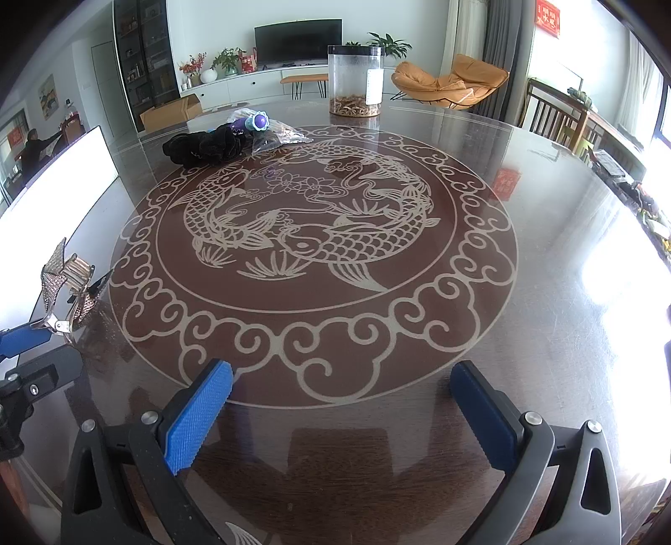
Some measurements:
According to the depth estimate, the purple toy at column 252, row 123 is 0.22 m from the camera.
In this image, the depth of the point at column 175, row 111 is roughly 1.76 m.
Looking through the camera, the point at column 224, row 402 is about 0.10 m away.
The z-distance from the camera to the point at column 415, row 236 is 0.17 m.
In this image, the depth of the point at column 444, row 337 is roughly 0.12 m.
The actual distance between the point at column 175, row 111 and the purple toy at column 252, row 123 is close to 2.74 m.
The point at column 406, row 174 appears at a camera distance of 0.22 m.
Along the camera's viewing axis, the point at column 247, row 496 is 0.08 m out.
